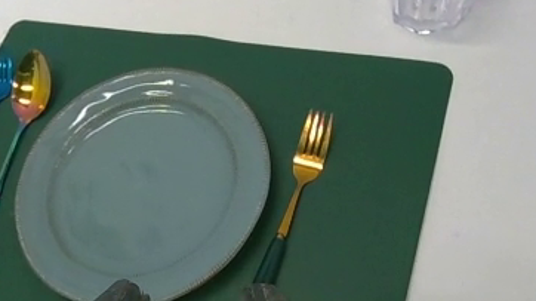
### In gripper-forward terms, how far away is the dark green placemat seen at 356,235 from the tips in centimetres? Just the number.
18.9

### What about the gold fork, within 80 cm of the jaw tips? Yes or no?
Yes

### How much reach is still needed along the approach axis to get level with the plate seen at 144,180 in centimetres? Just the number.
26.1

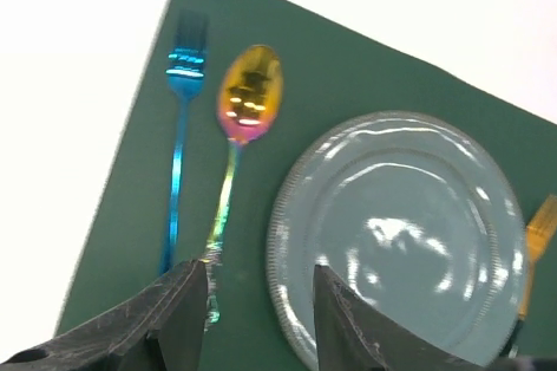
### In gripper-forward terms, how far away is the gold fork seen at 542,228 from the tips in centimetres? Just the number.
17.1

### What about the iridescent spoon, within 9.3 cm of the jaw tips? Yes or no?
No

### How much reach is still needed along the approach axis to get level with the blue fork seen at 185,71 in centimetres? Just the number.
20.3

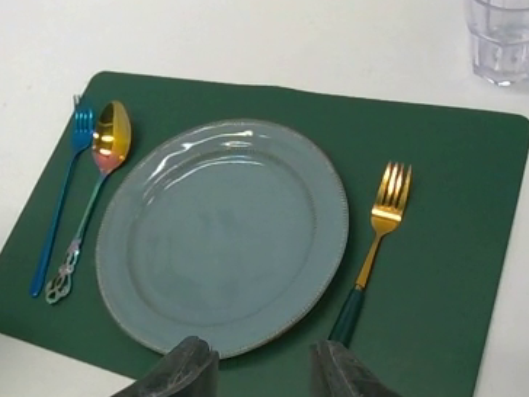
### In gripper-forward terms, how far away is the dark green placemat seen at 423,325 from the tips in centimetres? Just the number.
16.1

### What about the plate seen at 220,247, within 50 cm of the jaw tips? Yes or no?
Yes

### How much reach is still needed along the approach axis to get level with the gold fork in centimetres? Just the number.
25.2

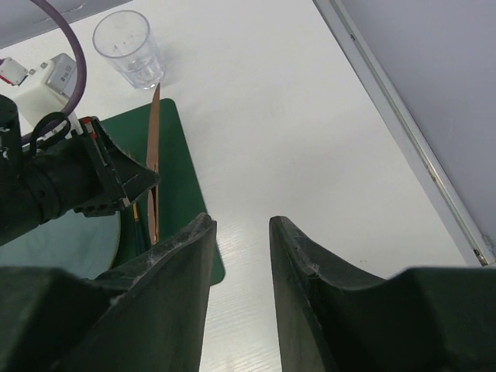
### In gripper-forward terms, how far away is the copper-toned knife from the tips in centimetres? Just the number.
23.1

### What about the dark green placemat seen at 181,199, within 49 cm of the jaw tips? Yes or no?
Yes

